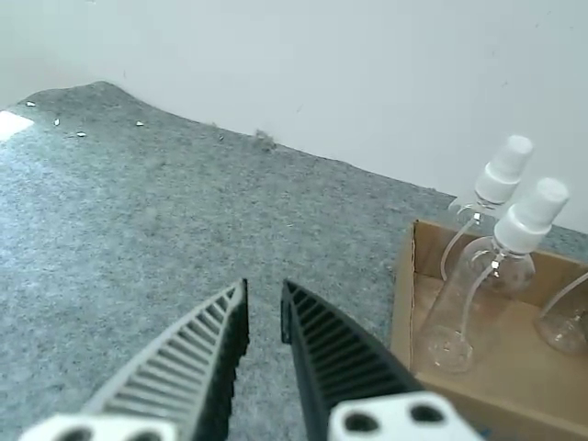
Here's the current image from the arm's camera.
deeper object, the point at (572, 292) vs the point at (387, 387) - The point at (572, 292).
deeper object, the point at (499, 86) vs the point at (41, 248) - The point at (499, 86).
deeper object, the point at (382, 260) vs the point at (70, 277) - The point at (382, 260).
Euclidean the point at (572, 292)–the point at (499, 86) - 20.3 cm.
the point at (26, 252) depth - 32.3 cm.
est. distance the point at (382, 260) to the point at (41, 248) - 28.3 cm.
